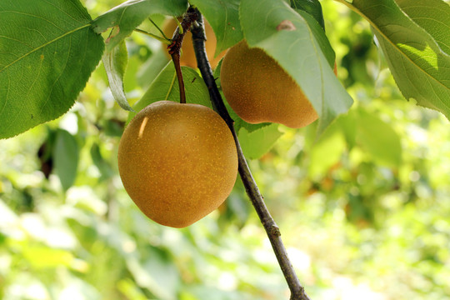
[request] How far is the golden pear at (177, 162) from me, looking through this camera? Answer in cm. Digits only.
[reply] 39
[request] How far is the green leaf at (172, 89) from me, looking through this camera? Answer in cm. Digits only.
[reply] 49
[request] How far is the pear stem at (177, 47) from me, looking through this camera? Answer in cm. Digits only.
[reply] 42
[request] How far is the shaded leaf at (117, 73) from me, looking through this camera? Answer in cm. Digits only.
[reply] 43
